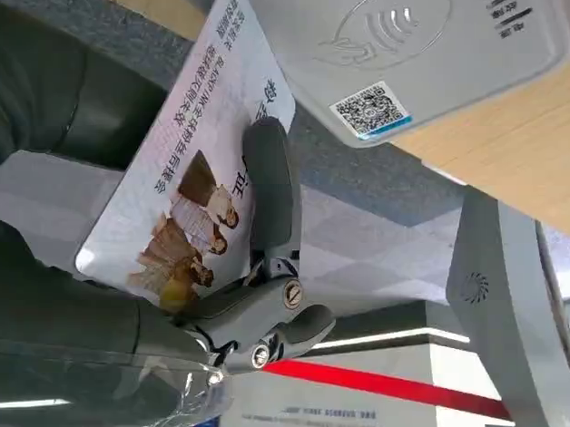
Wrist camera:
distance from the point at [321, 14] to the grey card reader at [415, 54], in mm?
=> 32 millimetres
What's the distance to the grey card reader at [415, 54] from the camera position, in mm?
=> 123 millimetres
Is the point at [505, 295] located more distant from the camera compared to the point at [489, 20]?
=> Yes
